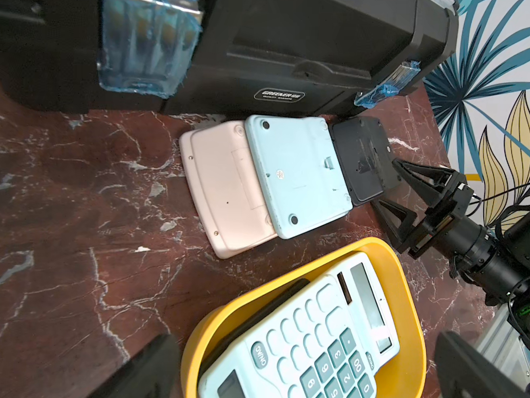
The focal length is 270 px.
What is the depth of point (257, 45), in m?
0.196
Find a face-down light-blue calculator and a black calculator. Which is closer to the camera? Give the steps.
Face-down light-blue calculator: pixel (295, 174), depth ≈ 27.9 cm
Black calculator: pixel (363, 158), depth ≈ 36.5 cm
Compare the depths: 27.9 < 36.5
Answer: face-down light-blue calculator
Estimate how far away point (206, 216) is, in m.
0.250
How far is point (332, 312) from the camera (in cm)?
24.7
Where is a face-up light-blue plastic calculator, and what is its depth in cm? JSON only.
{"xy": [321, 359], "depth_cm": 22.7}
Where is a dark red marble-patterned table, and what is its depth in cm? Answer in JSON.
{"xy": [23, 222], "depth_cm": 18.4}
